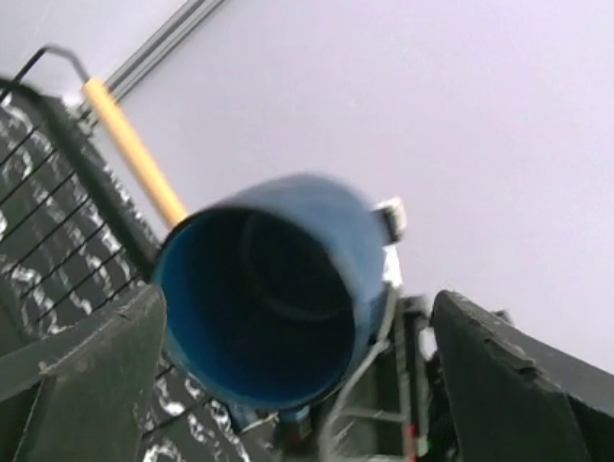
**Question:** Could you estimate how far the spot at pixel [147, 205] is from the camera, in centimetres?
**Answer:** Approximately 87.4 centimetres.

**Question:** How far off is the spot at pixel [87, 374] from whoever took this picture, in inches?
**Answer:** Approximately 3.7 inches.

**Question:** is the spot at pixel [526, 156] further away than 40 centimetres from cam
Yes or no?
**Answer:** Yes.

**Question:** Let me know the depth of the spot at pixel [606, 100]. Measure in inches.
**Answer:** Approximately 28.0 inches.

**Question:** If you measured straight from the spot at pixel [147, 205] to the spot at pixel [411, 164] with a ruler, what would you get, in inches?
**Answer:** Approximately 15.9 inches.

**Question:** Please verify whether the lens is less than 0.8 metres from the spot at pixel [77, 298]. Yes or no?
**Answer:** Yes.

